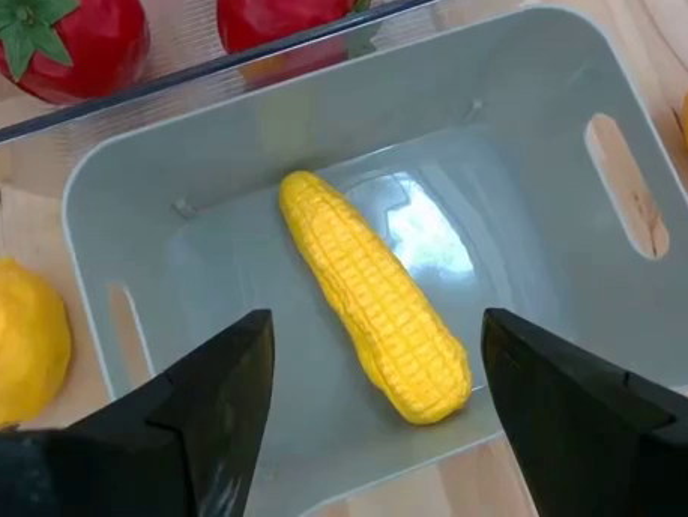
Length of the yellow corn cob (longest side) in centimetres? Just the number.
11.8
Tell me if the yellow corn cob is wider than 7.5 cm.
No.
Give me the depth of the yellow corn cob. [centimetres] Just the number.
19.0
